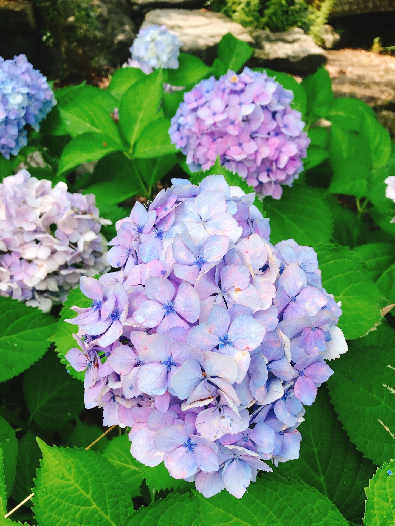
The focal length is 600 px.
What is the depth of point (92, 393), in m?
0.32
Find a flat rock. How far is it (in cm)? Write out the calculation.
Location: (197, 29)
Edge pixels: (144, 17), (252, 42)
Size in pixels = √((252 - 144)² + (42 - 17)²) = 111 px
Physical size ≈ 24.0 cm
Depth = focal length · physical size / size in pixels = 600 · 24.0 / 111 = 129.7 cm
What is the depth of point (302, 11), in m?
1.59
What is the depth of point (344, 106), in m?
0.74
